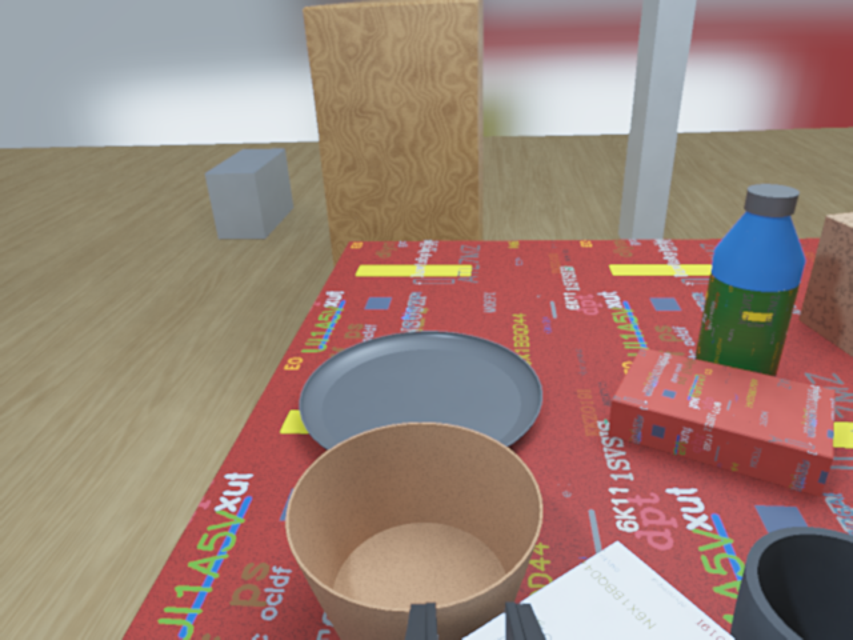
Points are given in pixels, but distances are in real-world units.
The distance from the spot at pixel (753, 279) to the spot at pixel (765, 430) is 3.9 inches.
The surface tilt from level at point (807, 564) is 89 deg.
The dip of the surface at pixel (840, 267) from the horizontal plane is 90 deg.
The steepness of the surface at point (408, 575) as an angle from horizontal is 0 deg.
